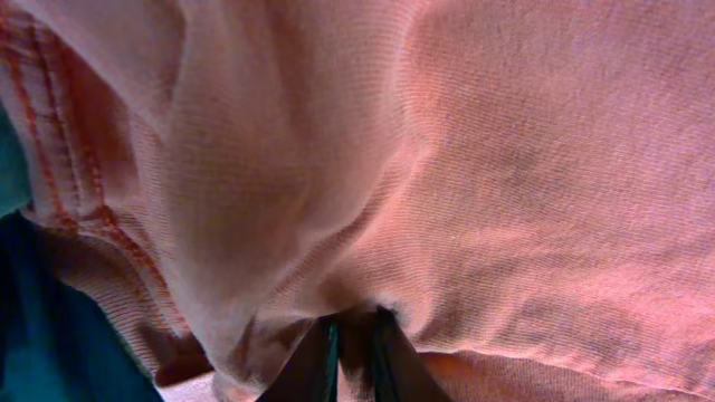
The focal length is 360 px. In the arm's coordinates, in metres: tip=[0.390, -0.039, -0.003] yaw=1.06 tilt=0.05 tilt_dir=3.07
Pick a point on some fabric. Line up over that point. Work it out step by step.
Fabric: pixel (504, 168)
Where the gripper would land: (355, 329)
Gap right in the image ~ 0.032 m
Gap up in the image ~ 0.045 m
Image right, in the arm's axes = (cos(yaw), sin(yaw)) = (cos(1.06), sin(1.06)) = (0.489, 0.872)
Image up, in the arm's axes = (-sin(yaw), cos(yaw)) = (-0.872, 0.489)
Move = gap right * image right + gap up * image up = 0.032 * (0.489, 0.872) + 0.045 * (-0.872, 0.489) = (-0.024, 0.050) m
Target = tip + move = (0.390, -0.039) + (-0.024, 0.050) = (0.366, 0.011) m
Distance to move = sqrt((-0.024)**2 + 0.050**2) = 0.055 m
Already lined up (within 0.02 m)? 0.055 >= 0.02, so no
